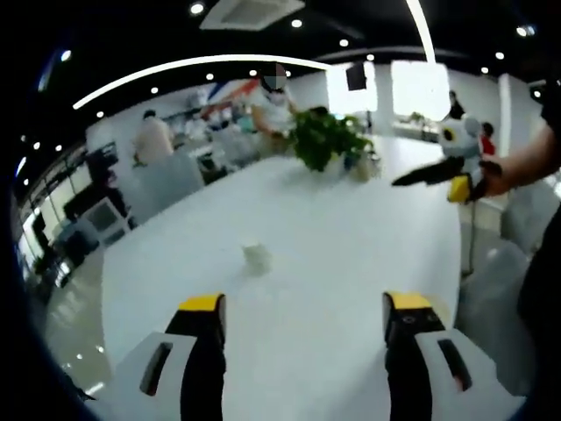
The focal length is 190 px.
How far away from the viewer does the upright cup at (256, 258) sit?
(1) 22.5 in
(2) 33.1 in
(3) 15.3 in
Answer: 3
Tell me the distance from the camera to the spot at pixel (406, 108).
(1) 217.5 in
(2) 466.6 in
(3) 318.6 in
(4) 148.5 in
Answer: 4
Along the viewing direction, how far away is the spot at pixel (249, 278)?
(1) 45.2 in
(2) 76.1 in
(3) 15.9 in
(4) 26.8 in
Answer: 3
